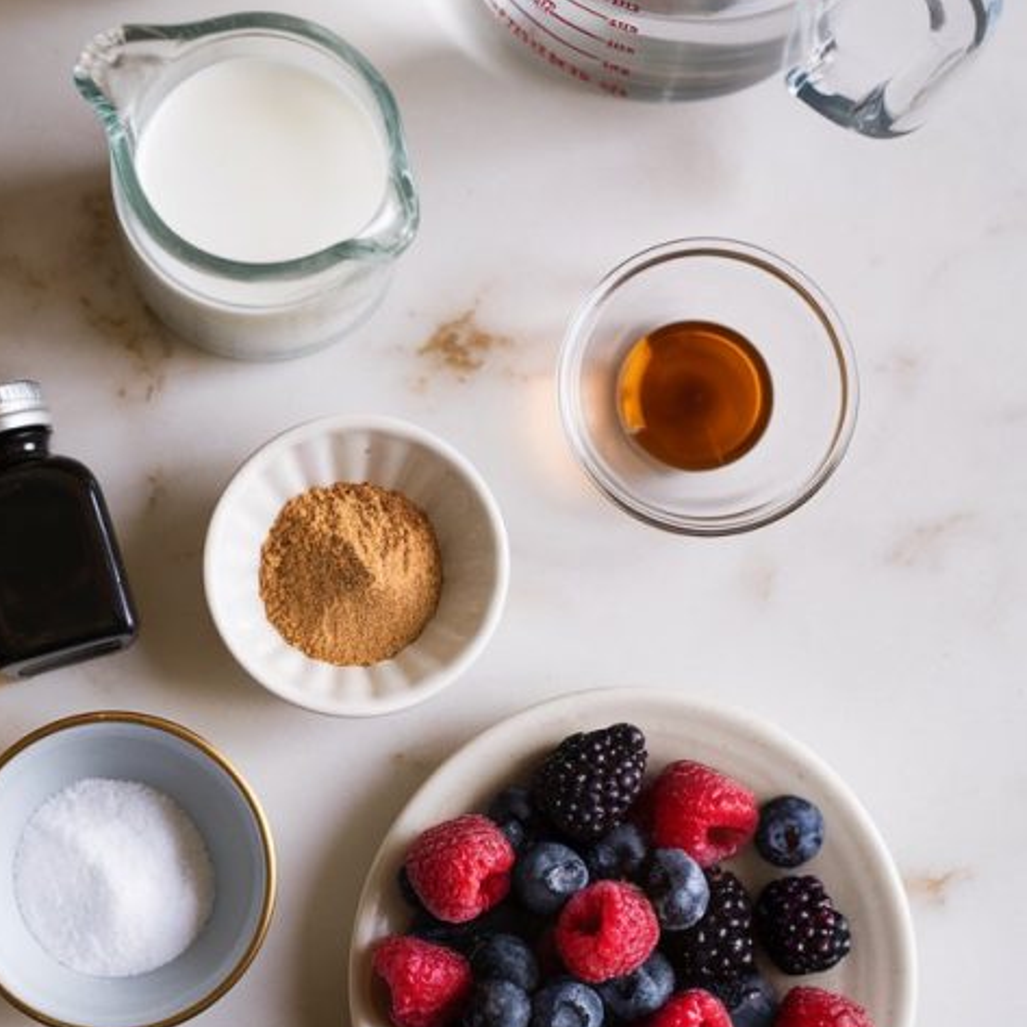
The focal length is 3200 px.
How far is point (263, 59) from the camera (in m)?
0.683
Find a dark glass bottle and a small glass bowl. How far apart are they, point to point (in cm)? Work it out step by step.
Dark glass bottle: pixel (35, 539), depth ≈ 66.7 cm
Small glass bowl: pixel (752, 320), depth ≈ 71.2 cm
Offset across the image ≈ 16.1 cm
Depth offset = 71.2 − 66.7 = 4.5 cm
Distance = √(offset across the image² + depth offset²) = √(16.1² + 4.5²) = 16.7 cm
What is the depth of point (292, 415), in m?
0.704
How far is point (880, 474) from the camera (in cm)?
71.0
